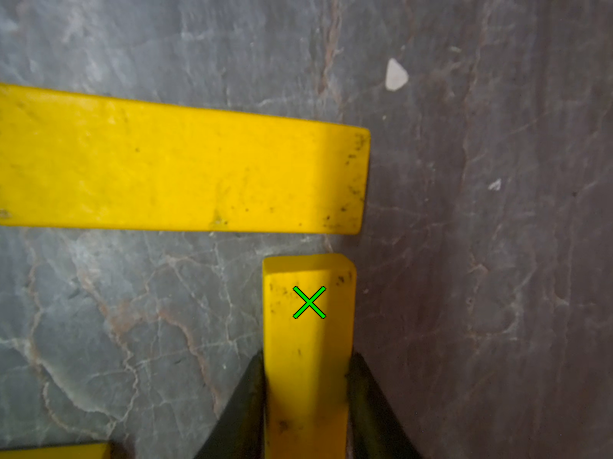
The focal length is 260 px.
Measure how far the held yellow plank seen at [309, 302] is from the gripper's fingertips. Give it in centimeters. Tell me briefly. I'd put it at 3.0 centimeters.
